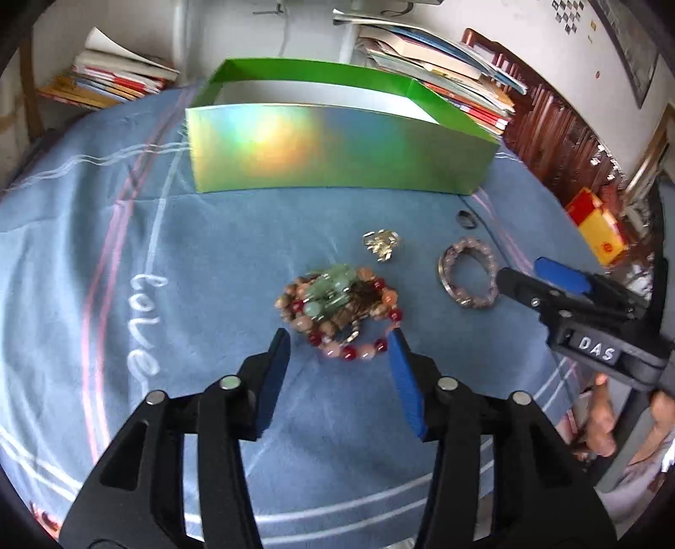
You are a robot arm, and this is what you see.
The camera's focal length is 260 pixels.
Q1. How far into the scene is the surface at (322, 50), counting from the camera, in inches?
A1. 17

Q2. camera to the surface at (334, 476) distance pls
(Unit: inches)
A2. 4

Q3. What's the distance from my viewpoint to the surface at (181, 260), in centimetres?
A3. 14

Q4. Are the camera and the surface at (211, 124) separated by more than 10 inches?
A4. No.

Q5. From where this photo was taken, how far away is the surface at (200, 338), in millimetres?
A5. 119

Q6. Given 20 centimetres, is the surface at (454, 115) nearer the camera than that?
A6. No.

